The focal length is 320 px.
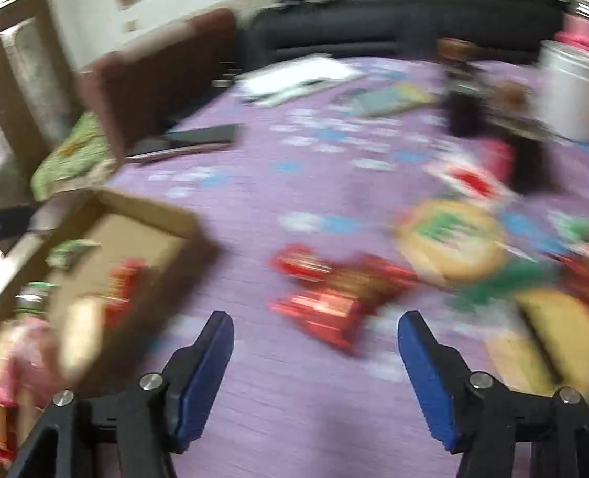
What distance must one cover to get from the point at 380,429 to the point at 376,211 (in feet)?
0.553

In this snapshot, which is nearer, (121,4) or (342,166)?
(342,166)

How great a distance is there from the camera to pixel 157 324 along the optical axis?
224 mm

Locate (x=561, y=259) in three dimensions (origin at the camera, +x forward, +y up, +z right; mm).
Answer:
(154, -15, 170)

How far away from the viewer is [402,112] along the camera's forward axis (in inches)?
14.96

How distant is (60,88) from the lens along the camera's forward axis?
228.3cm

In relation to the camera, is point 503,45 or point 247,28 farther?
point 247,28

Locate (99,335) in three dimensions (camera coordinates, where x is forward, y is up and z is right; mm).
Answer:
(211, -76, -154)

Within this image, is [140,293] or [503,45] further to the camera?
[503,45]

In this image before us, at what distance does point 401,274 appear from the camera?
19.9 centimetres

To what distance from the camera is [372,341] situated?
18.2cm

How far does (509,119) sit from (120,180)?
473mm

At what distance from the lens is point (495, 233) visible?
0.193 metres

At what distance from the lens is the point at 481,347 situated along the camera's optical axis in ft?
0.519

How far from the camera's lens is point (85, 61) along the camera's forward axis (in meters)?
2.319

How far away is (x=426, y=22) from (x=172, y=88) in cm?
116.0

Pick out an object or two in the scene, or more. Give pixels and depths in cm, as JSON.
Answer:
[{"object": "white tub", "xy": [576, 93], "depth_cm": 22.8}, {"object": "round cracker pack", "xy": [449, 240], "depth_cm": 19.8}, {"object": "box", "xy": [144, 214], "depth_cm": 30.6}, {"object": "yellow pack", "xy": [560, 345], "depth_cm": 12.5}]

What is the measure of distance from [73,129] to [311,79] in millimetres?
3162
